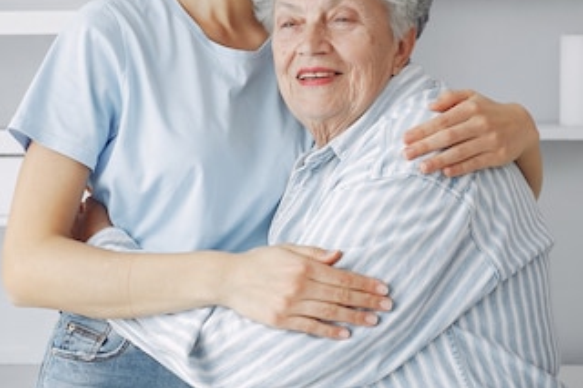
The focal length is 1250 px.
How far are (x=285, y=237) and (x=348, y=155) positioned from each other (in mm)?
129

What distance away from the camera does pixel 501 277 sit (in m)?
1.37

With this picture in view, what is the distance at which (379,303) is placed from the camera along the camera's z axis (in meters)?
1.30

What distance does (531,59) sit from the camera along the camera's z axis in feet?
7.78

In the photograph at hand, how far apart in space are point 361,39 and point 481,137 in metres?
0.18

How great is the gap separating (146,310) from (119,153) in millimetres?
223

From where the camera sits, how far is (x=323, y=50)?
4.77 ft

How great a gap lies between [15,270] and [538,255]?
62 cm

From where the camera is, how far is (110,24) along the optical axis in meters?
1.56

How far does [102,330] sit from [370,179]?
44 centimetres

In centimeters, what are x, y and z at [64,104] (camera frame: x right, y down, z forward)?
(-28, -11, 153)

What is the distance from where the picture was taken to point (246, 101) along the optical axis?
161 centimetres

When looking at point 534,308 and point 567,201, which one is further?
point 567,201

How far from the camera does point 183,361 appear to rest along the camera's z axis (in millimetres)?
1414

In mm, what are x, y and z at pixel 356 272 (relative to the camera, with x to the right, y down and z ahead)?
(68, 83, 1325)

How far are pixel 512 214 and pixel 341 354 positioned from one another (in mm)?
269

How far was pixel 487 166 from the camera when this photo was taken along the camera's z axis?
56.2 inches

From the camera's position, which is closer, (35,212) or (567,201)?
(35,212)

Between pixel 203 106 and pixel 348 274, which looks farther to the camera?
pixel 203 106

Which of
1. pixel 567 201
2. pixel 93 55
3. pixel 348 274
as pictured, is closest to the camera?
pixel 348 274

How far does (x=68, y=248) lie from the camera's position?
1.49 meters

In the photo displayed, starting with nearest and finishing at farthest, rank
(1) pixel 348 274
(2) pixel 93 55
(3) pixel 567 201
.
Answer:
1. (1) pixel 348 274
2. (2) pixel 93 55
3. (3) pixel 567 201

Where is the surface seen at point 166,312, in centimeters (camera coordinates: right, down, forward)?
(-14, 13, 143)
